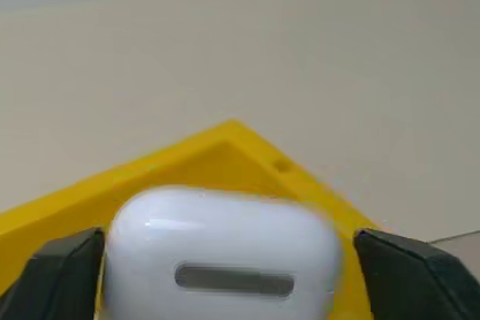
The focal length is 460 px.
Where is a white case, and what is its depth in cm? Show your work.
Pixel: (215, 283)
Edges: (105, 276), (331, 298)
Apparent size = sqrt((331 - 105)^2 + (298 - 276)^2) = 227 px
True size ≈ 4.6 cm
Distance from the camera = focal length * true size / apparent size = 460 * 4.6 / 227 = 9.3 cm
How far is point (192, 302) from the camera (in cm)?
9.0
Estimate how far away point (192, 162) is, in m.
0.173
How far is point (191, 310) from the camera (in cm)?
9.0
